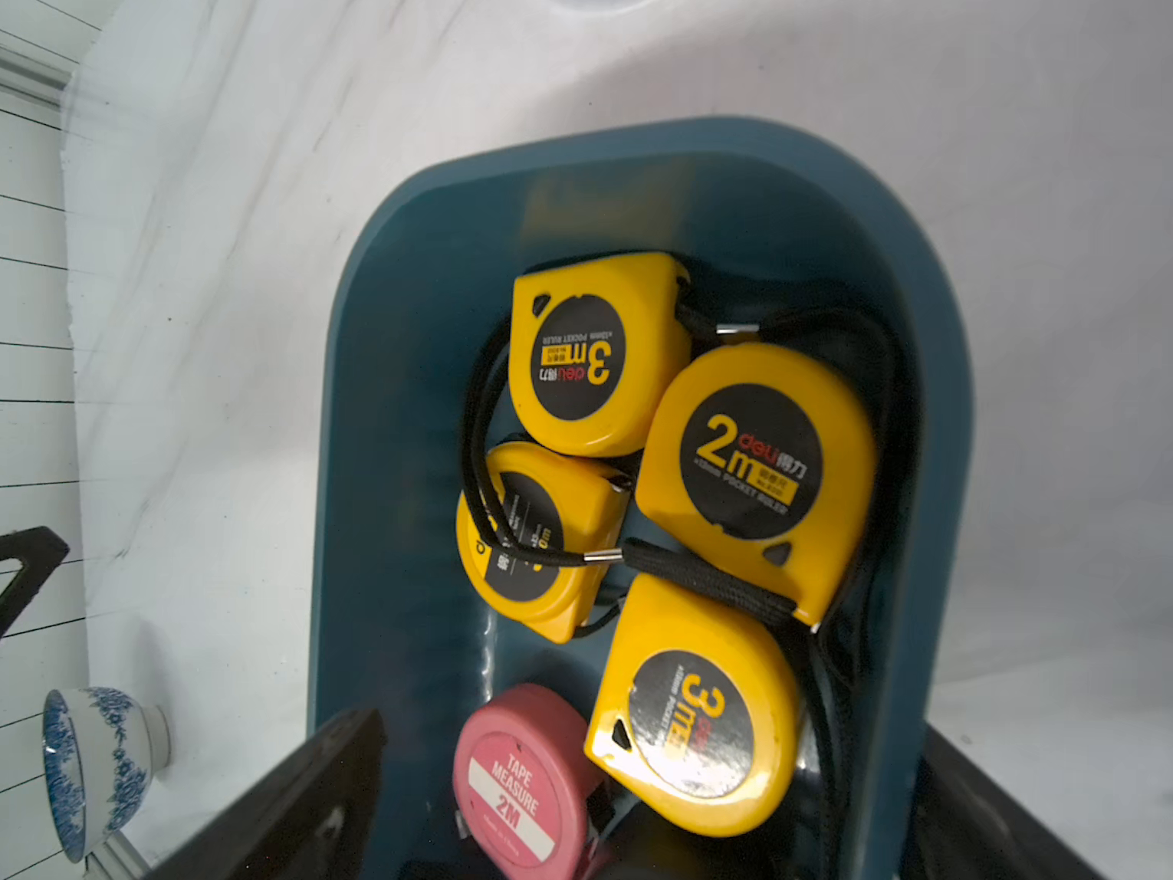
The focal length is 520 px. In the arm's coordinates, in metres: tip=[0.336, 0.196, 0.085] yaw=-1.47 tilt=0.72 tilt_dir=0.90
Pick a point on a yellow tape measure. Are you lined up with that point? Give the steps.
Yellow tape measure: at (695, 714)
Spot straight below the gripper: (695, 680)
Offset right in the picture: about 0.000 m
Offset up in the picture: about -0.007 m
Picture right, in the arm's axes = (cos(yaw), sin(yaw)) = (cos(-1.47), sin(-1.47)) = (0.101, -0.995)
Picture up, in the arm's axes = (-sin(yaw), cos(yaw)) = (0.995, 0.101)
Move = offset right * picture right + offset up * picture up = 0.000 * (0.101, -0.995) + (-0.007) * (0.995, 0.101) = (-0.007, -0.001) m
Target = tip + move = (0.336, 0.196) + (-0.007, -0.001) = (0.329, 0.195) m
Distance to move = sqrt((-0.007)^2 + (-0.001)^2) = 0.007 m
Lined up (within 0.02 m)? 0.007 < 0.02, so yes
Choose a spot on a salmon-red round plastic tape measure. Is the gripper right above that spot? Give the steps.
Salmon-red round plastic tape measure: at (527, 778)
Spot straight below the gripper: (695, 680)
Offset right in the picture: about -0.060 m
Offset up in the picture: about -0.044 m
Picture right, in the arm's axes = (cos(yaw), sin(yaw)) = (cos(-1.47), sin(-1.47)) = (0.101, -0.995)
Picture up, in the arm's axes = (-sin(yaw), cos(yaw)) = (0.995, 0.101)
Move = offset right * picture right + offset up * picture up = -0.060 * (0.101, -0.995) + (-0.044) * (0.995, 0.101) = (-0.050, 0.055) m
Target = tip + move = (0.336, 0.196) + (-0.050, 0.055) = (0.286, 0.251) m
Distance to move = sqrt((-0.050)^2 + 0.055^2) = 0.074 m
Lined up (within 0.02 m)? 0.074 >= 0.02, so no
